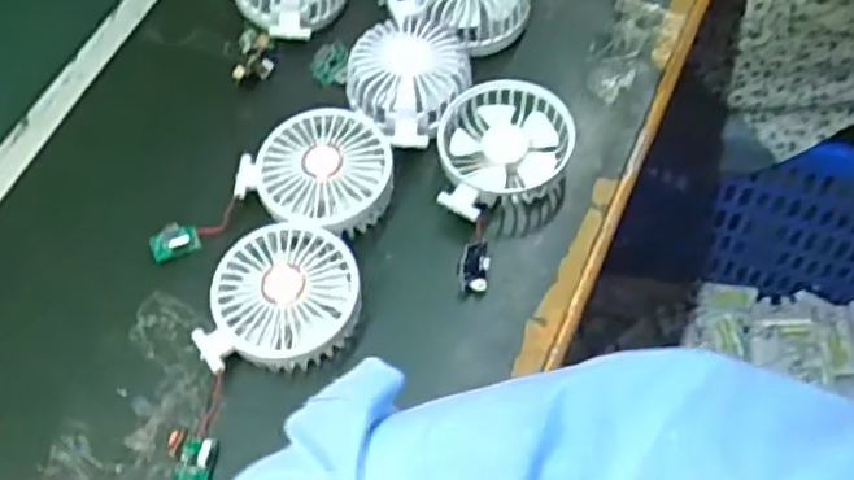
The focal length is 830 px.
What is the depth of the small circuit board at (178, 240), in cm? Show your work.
Edge pixels: (149, 249), (197, 232)
Actual size: about 3.5 cm
Apparent size = sqrt((197 - 149)^2 + (249 - 232)^2) = 51 px
Distance from the camera = focal length * actual size / apparent size = 830 * 3.5 / 51 = 57.0 cm
